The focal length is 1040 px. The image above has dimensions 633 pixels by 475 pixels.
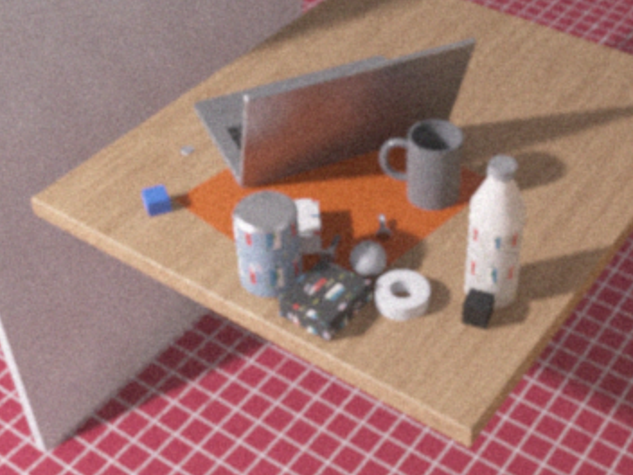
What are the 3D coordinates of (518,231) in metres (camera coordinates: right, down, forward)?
(0.225, -0.007, 1.140)

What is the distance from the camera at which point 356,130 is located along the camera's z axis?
1.38m

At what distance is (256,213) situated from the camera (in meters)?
1.19

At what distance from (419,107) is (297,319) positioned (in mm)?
367

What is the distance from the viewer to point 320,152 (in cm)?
138.8

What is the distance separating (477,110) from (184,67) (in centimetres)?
56.2

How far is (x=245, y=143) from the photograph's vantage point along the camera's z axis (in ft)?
4.25

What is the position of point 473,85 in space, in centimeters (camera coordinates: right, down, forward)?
(23.9, -23.1, 155.9)

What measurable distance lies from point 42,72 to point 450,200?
64.4 centimetres

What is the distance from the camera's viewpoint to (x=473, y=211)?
3.735 ft

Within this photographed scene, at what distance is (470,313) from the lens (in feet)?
3.87

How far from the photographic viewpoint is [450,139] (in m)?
1.34

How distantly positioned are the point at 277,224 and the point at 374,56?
52.6 cm

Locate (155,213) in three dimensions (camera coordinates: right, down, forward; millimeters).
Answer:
(-207, -32, 1356)

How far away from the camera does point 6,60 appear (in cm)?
149.1

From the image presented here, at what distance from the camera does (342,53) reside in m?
1.64
